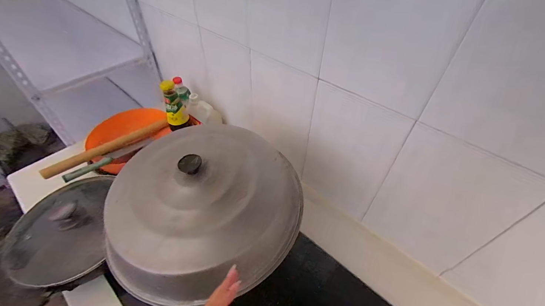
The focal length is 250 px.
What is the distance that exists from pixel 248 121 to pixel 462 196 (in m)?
0.545

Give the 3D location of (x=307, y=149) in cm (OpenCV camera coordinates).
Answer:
(8.9, -0.9, 63.6)

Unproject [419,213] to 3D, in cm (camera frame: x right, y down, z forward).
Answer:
(30.7, 12.6, 52.6)

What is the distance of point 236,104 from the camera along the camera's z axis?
30.93 inches

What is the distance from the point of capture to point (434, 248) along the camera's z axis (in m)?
0.543

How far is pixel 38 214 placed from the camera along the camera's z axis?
62.6 centimetres

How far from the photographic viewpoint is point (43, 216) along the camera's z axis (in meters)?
0.617

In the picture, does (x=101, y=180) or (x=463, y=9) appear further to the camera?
(x=101, y=180)

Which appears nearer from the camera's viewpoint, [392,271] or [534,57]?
[534,57]

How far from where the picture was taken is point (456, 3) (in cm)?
31.7

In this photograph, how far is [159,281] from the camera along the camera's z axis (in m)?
0.379

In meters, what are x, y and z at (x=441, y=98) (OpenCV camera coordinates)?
(0.252, -0.082, 0.377)

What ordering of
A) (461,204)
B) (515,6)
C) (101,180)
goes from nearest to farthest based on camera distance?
(515,6) → (461,204) → (101,180)

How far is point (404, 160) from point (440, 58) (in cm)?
19.6

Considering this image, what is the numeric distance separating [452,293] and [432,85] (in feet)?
1.499

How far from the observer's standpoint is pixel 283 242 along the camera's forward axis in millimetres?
430

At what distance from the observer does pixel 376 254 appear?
604 millimetres

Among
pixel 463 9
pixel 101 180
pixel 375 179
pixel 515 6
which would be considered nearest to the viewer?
pixel 515 6

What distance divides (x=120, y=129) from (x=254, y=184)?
68.0 cm

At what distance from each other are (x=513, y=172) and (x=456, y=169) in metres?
0.070

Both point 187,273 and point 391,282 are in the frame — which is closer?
point 187,273

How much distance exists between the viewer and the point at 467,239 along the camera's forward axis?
48.9 cm

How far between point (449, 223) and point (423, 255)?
11.8cm
